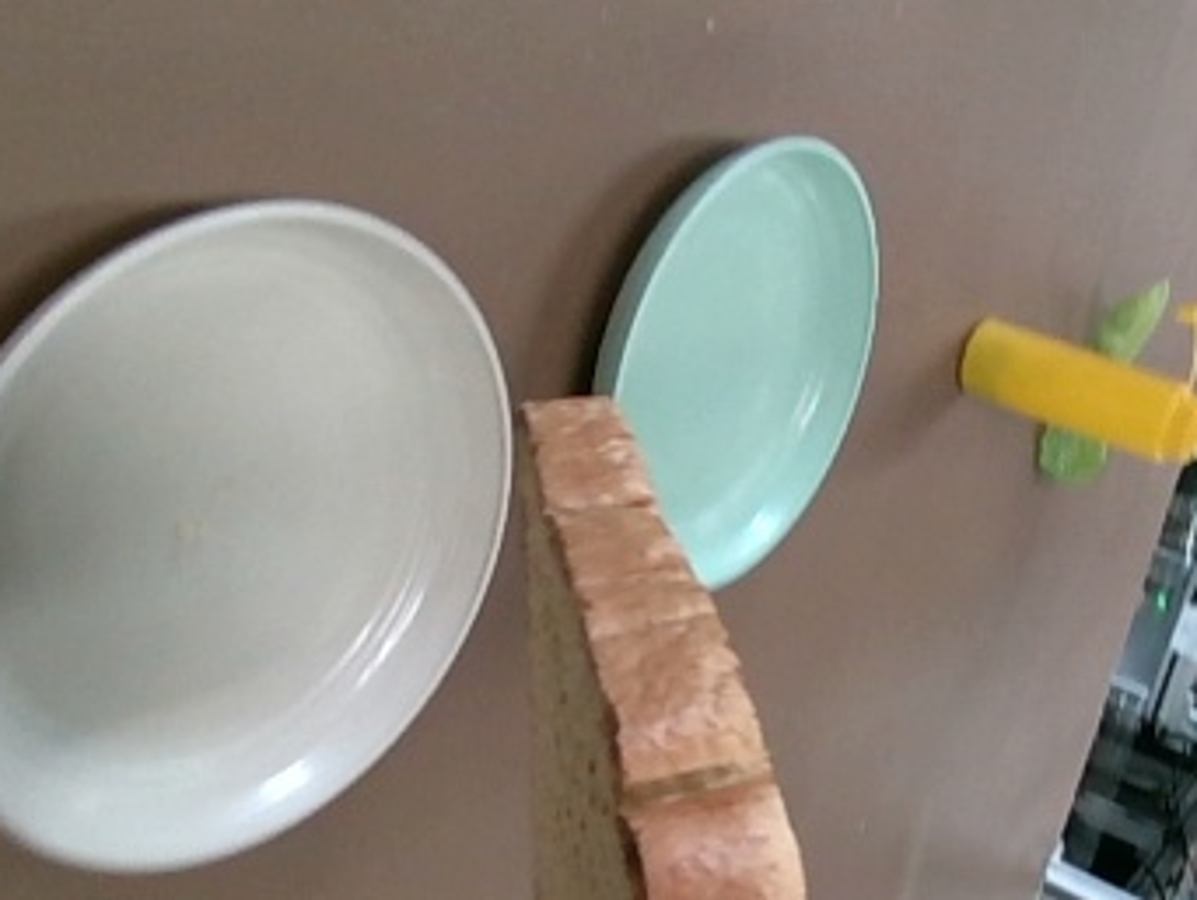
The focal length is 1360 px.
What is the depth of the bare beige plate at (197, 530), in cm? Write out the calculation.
Physical size ≈ 19.6 cm
Edges: (7, 834), (405, 236)
Size in pixels = √((405 − 7)² + (834 − 236)²) = 718 px
Distance = focal length × physical size ÷ size in pixels = 1360 × 19.6 ÷ 718 = 37.1 cm
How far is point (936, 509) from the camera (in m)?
0.910
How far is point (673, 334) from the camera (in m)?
0.558
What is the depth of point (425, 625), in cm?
47.3
